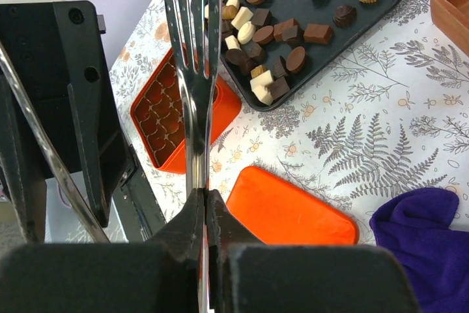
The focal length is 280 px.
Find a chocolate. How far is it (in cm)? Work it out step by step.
Position in the image: (318, 34)
Edge pixels: (304, 32), (332, 35)
Size in the image = sqrt((332 - 304)**2 + (35 - 32)**2) = 28 px
True size ~ 3.7 cm
Distance = focal length * true size / size in the image = 280 * 3.7 / 28 = 37.0 cm
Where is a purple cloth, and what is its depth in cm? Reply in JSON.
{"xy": [436, 251], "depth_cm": 26.0}
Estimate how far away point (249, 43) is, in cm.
48.0
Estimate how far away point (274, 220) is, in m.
0.39
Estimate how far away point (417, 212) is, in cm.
28.1
